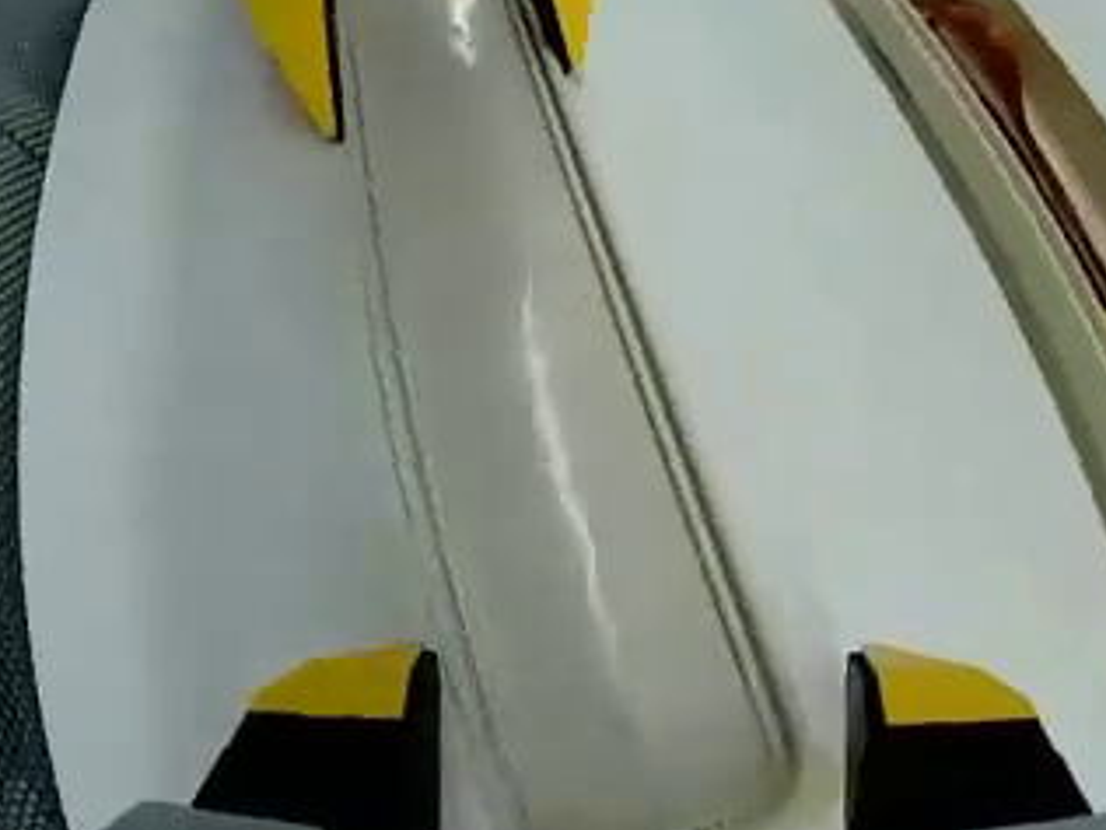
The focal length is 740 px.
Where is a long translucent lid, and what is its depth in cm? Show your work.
Location: (537, 457)
Endpoints: (406, 451), (656, 359)
Span in the image = √((656 - 406)² + (451 - 359)²) = 266 px
Physical span ≈ 5.5 cm
Depth = focal length × physical span / span in the image = 740 × 5.5 / 266 = 15.3 cm
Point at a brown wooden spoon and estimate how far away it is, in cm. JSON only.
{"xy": [981, 54], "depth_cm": 19.9}
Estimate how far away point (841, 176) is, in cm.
18.5
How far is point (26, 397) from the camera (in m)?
0.134
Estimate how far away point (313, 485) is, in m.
0.135
